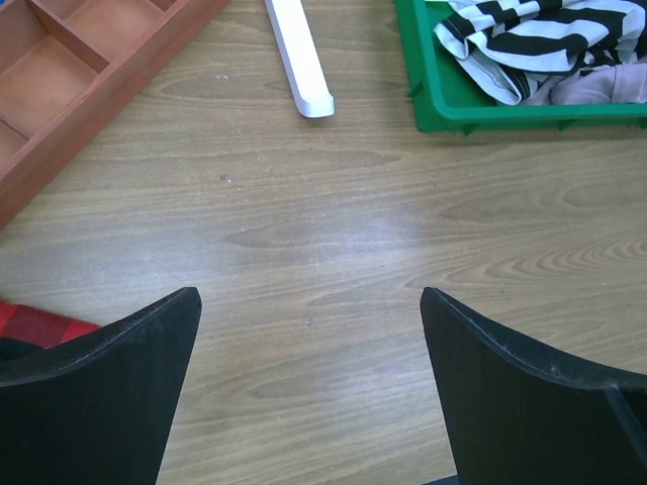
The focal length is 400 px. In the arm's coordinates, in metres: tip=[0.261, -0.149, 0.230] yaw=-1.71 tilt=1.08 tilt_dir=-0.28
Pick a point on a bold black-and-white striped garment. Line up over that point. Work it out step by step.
Bold black-and-white striped garment: at (511, 44)
Spot straight below the gripper: (261, 311)
Offset right in the picture ≈ 0.232 m
Offset up in the picture ≈ 0.259 m
Picture right, in the arm's axes = (cos(yaw), sin(yaw)) = (cos(-1.71), sin(-1.71)) = (-0.139, -0.990)
Picture up, in the arm's axes = (-sin(yaw), cos(yaw)) = (0.990, -0.139)
Move = offset right × picture right + offset up × picture up = 0.232 × (-0.139, -0.990) + 0.259 × (0.990, -0.139) = (0.224, -0.266) m
New position = tip + move = (0.261, -0.149) + (0.224, -0.266) = (0.485, -0.415) m
Length of the move = √(0.224² + (-0.266)²) = 0.348 m
Lined up already (within 0.02 m)? 0.348 ≥ 0.02, so no
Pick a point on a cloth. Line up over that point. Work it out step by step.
Cloth: at (30, 328)
Spot straight below the gripper: (261, 311)
Offset right in the picture ≈ -0.171 m
Offset up in the picture ≈ -0.014 m
Picture right, in the arm's axes = (cos(yaw), sin(yaw)) = (cos(-1.71), sin(-1.71)) = (-0.139, -0.990)
Picture up, in the arm's axes = (-sin(yaw), cos(yaw)) = (0.990, -0.139)
Move = offset right × picture right + offset up × picture up = -0.171 × (-0.139, -0.990) + (-0.014) × (0.990, -0.139) = (0.010, 0.171) m
New position = tip + move = (0.261, -0.149) + (0.010, 0.171) = (0.271, 0.022) m
Length of the move = √(0.010² + 0.171²) = 0.171 m
Lined up already (within 0.02 m)? 0.171 ≥ 0.02, so no
